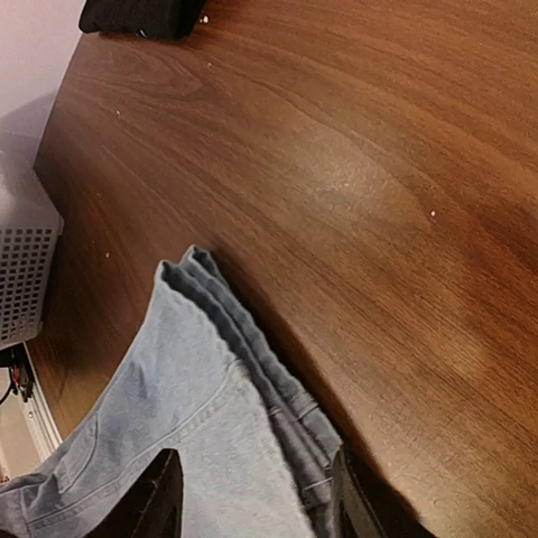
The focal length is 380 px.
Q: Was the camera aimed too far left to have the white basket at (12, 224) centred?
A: No
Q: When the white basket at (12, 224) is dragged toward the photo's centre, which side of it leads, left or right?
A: Right
